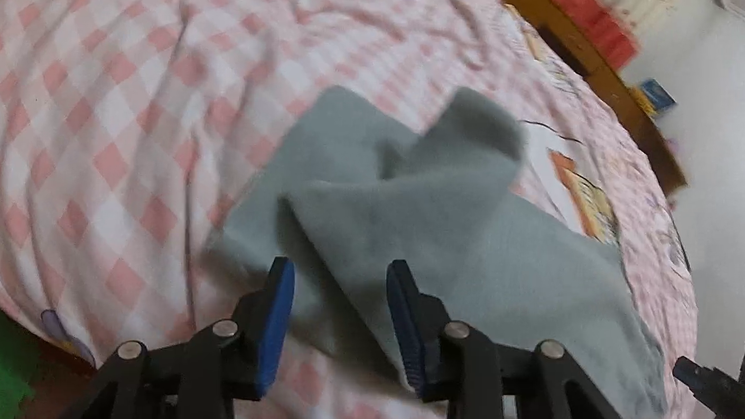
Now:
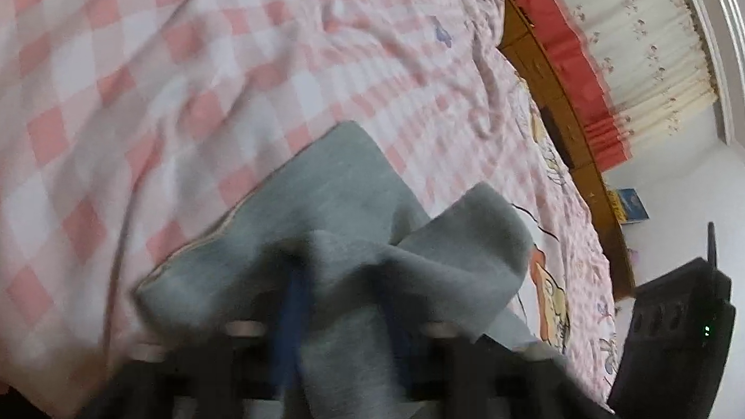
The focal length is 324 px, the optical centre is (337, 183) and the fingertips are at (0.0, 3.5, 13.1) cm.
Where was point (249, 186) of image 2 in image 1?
[269, 150]
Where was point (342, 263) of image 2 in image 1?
[351, 185]
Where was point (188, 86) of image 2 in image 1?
[204, 99]
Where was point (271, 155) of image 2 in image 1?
[280, 125]
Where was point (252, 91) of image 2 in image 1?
[252, 87]
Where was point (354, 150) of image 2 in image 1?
[344, 105]
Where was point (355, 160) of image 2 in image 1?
[347, 112]
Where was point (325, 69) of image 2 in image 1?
[305, 54]
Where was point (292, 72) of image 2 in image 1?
[277, 64]
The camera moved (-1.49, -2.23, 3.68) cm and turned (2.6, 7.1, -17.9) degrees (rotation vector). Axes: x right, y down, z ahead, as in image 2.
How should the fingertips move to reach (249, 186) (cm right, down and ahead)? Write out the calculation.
Match in image 1: (269, 150)
Lens distortion: small
Without the rotation = (269, 150) rotated by (-2.6, -7.1, 17.9) degrees = (239, 138)
Parallax in y = 138 - 186 = -48 px
Pixels from centre = 138 - 183 = -45 px
Depth = (focal length × move down - pixels from centre × move ahead) / parallax = (324 × (-2.23) - (-45) × 3.68) / (-48) = (-722.52 - (-165.6)) / (-48) = -556.92 / (-48) = 11.6 cm
Right of the camera = (x - centre x) × depth / focal length = (249 - 337) × 11.6 / 324 = -3.2 cm
Down from the camera = (y - centre y) × depth / focal length = (186 - 183) × 11.6 / 324 = 0.1 cm
From the fingertips = (right, down, depth) - fingertips = (-3.2, 0.1, 11.6) - (0.0, 3.5, 13.1) = (-3.2, -3.4, -1.5) cm
Between the fingers? no
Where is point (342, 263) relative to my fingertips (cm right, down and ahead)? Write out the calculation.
Match in image 1: (351, 185)
Lens distortion: small
Without the rotation = (351, 185) rotated by (-2.6, -7.1, 17.9) degrees = (308, 198)
Parallax in y = 198 - 263 = -65 px
Pixels from centre = 198 - 183 = 15 px
Depth = (focal length × move down - pixels from centre × move ahead) / parallax = (324 × (-2.23) - 15 × 3.68) / (-65) = (-722.52 - 55.2) / (-65) = -777.72 / (-65) = 12.0 cm
Right of the camera = (x - centre x) × depth / focal length = (342 - 337) × 12.0 / 324 = 0.2 cm
Down from the camera = (y - centre y) × depth / focal length = (263 - 183) × 12.0 / 324 = 3.0 cm
From the fingertips = (right, down, depth) - fingertips = (0.2, 3.0, 12.0) - (0.0, 3.5, 13.1) = (0.2, -0.5, -1.1) cm
Between the fingers? yes
